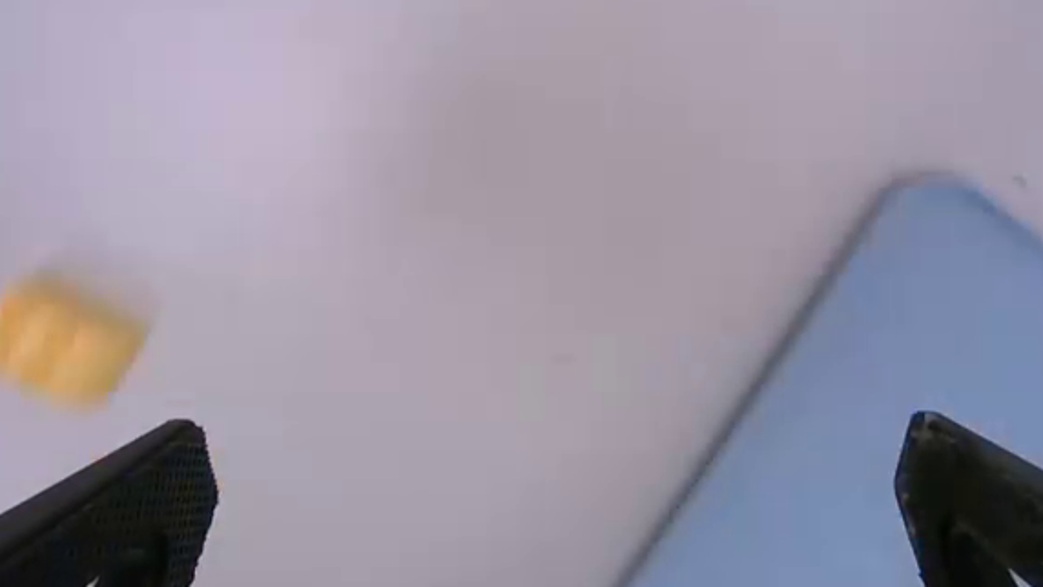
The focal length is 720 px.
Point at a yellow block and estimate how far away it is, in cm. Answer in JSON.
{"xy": [61, 338], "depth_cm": 26.7}
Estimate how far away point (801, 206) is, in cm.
32.7
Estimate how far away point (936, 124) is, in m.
0.33
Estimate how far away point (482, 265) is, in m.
0.31
